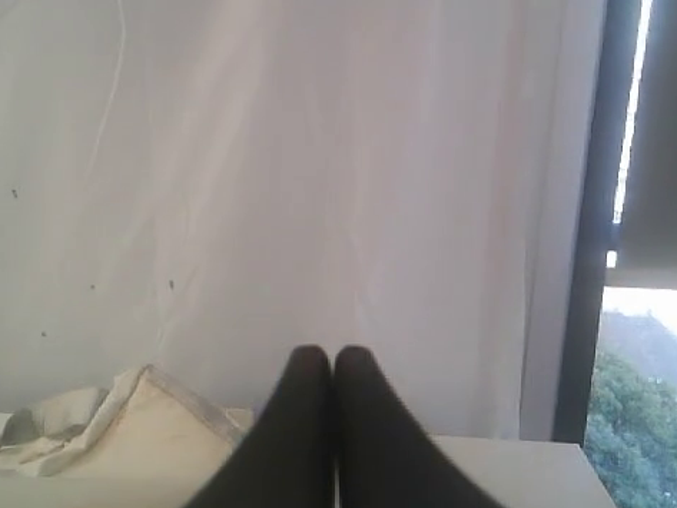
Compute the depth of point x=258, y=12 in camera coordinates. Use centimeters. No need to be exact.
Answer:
Roughly 75 cm.
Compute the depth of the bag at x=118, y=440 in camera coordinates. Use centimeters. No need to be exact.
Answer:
Roughly 67 cm.
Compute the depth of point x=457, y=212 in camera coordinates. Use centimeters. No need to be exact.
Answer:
Roughly 81 cm.
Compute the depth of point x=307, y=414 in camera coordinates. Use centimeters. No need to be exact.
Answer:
Roughly 9 cm.
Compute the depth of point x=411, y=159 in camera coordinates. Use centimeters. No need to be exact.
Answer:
Roughly 79 cm.
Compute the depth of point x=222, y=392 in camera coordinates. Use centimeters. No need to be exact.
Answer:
Roughly 88 cm.
